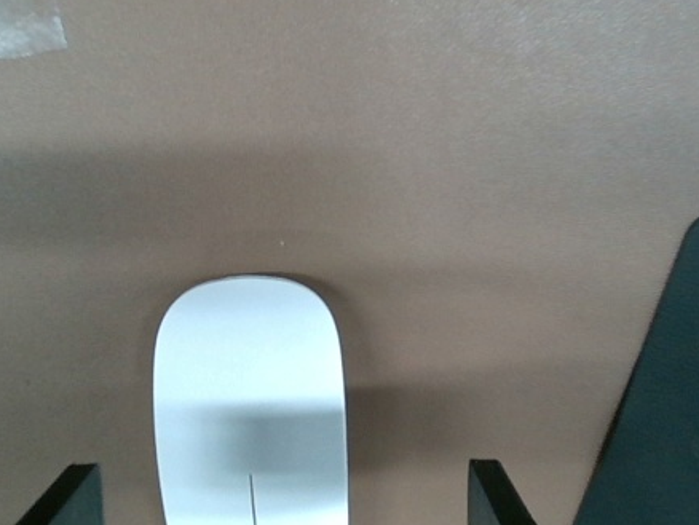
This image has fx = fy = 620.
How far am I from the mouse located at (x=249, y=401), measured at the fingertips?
2.7 centimeters
